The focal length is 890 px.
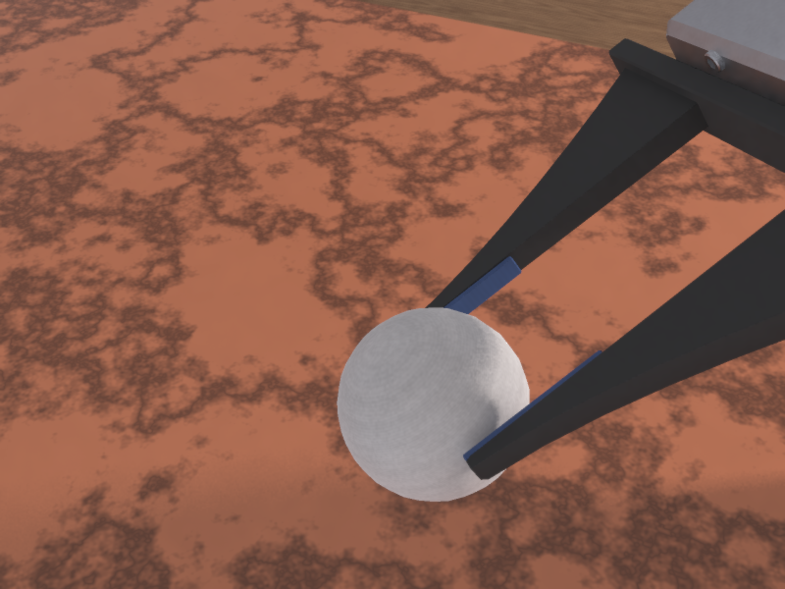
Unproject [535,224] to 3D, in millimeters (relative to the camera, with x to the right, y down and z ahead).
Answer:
(32, -16, 201)

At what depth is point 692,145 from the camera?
0.812 metres

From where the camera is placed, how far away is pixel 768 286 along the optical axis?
15.2 centimetres

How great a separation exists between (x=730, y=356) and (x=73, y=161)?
2.470ft

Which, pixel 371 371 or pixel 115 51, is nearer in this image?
pixel 371 371

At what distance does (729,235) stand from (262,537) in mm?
438

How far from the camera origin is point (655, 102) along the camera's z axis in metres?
0.205

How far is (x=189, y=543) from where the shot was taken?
49.5 cm

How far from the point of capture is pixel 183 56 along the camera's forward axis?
0.974m

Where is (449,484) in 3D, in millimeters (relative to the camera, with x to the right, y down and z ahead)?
(11, 37, 172)

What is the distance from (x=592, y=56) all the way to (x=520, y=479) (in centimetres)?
58.2

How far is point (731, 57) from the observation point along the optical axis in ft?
0.597

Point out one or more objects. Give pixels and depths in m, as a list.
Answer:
- ball (428, 401): 0.166 m

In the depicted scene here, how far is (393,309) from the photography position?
25.34 inches

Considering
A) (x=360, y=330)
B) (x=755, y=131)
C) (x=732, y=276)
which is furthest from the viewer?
(x=360, y=330)

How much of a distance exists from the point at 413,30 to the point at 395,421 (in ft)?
2.978

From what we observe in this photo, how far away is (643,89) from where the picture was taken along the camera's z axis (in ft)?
0.693

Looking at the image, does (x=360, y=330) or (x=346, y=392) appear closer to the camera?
(x=346, y=392)
